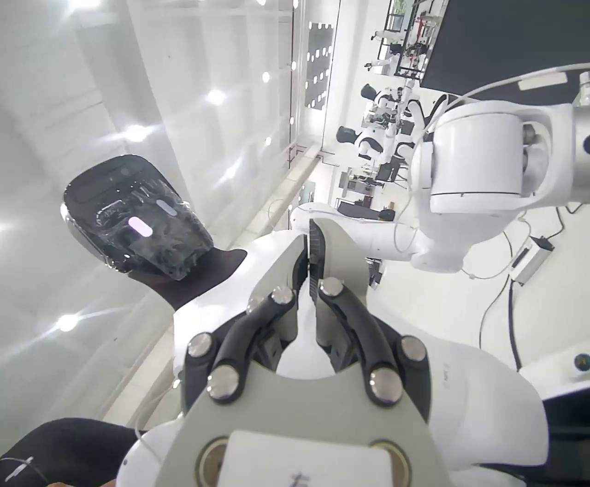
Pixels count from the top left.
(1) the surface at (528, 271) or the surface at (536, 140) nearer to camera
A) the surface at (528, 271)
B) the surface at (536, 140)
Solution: B) the surface at (536, 140)
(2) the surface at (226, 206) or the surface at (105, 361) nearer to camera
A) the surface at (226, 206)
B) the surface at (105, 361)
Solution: B) the surface at (105, 361)
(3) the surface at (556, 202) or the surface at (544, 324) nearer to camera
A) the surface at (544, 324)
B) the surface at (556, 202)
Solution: B) the surface at (556, 202)
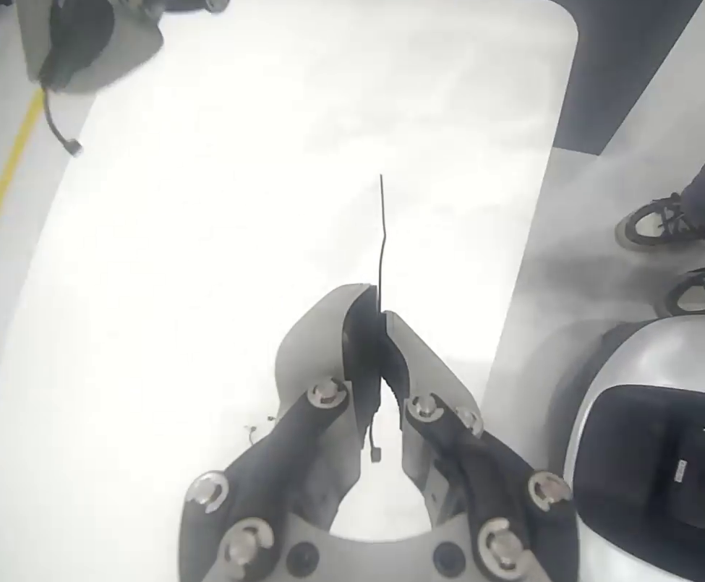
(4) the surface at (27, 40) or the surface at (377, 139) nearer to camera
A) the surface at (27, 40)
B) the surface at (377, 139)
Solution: A) the surface at (27, 40)
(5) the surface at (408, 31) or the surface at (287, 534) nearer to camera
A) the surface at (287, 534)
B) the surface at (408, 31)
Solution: A) the surface at (287, 534)
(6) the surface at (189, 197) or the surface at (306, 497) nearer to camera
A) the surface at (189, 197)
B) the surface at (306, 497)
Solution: B) the surface at (306, 497)
